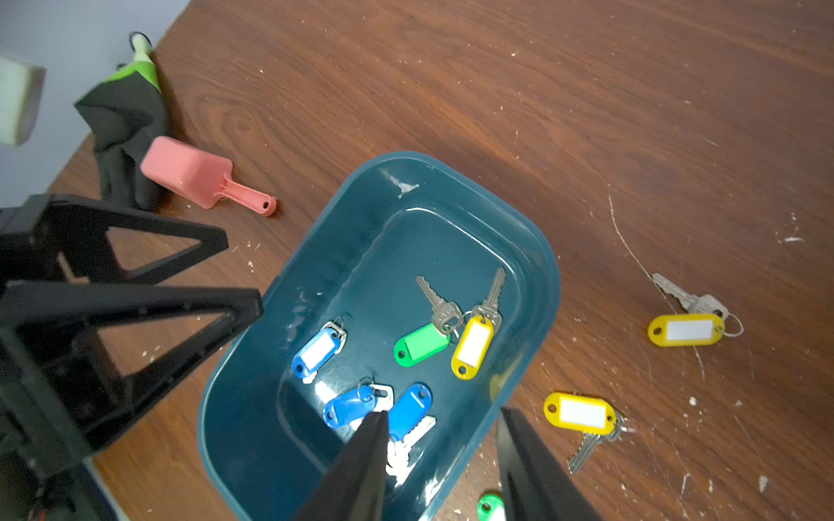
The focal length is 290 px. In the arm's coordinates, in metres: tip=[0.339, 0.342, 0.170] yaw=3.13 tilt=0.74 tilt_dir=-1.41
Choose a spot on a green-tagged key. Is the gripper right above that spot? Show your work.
Green-tagged key: pixel (422, 346)
Going straight down, the gripper lands at: (467, 382)
Error right in the image: about -0.036 m
Error up in the image: about 0.026 m
Image right, in the arm's axes = (cos(yaw), sin(yaw)) = (cos(3.13), sin(3.13)) = (-1.000, 0.012)
Image up, in the arm's axes = (-sin(yaw), cos(yaw)) = (-0.012, -1.000)
Move = error right * image right + error up * image up = -0.036 * (-1.000, 0.012) + 0.026 * (-0.012, -1.000) = (0.036, -0.026) m
New position = tip + move = (0.339, 0.342) + (0.036, -0.026) = (0.375, 0.316) m
Length of the move = sqrt(0.036^2 + (-0.026)^2) = 0.044 m
Lined up (within 0.02 m)? 0.044 >= 0.02, so no
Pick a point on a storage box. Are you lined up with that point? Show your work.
Storage box: pixel (344, 215)
Going straight down, the gripper lands at: (467, 382)
Error right in the image: about -0.089 m
Error up in the image: about 0.116 m
Image right, in the arm's axes = (cos(yaw), sin(yaw)) = (cos(3.13), sin(3.13)) = (-1.000, 0.012)
Image up, in the arm's axes = (-sin(yaw), cos(yaw)) = (-0.012, -1.000)
Move = error right * image right + error up * image up = -0.089 * (-1.000, 0.012) + 0.116 * (-0.012, -1.000) = (0.088, -0.117) m
New position = tip + move = (0.339, 0.342) + (0.088, -0.117) = (0.427, 0.225) m
Length of the move = sqrt(0.088^2 + (-0.117)^2) = 0.146 m
Lined up (within 0.02 m)? 0.146 >= 0.02, so no
